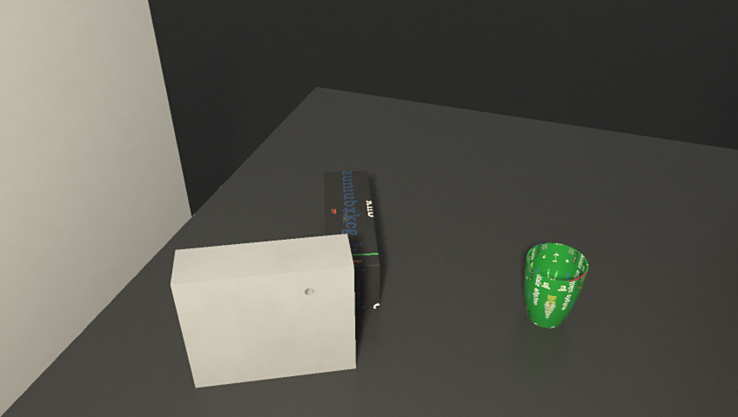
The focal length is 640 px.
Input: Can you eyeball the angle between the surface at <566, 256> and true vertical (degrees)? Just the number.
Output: 2
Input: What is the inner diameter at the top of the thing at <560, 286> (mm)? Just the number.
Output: 53
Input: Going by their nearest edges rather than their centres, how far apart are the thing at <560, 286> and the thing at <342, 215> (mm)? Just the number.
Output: 139
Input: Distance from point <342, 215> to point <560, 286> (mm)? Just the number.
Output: 236
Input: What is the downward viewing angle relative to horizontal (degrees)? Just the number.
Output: 36
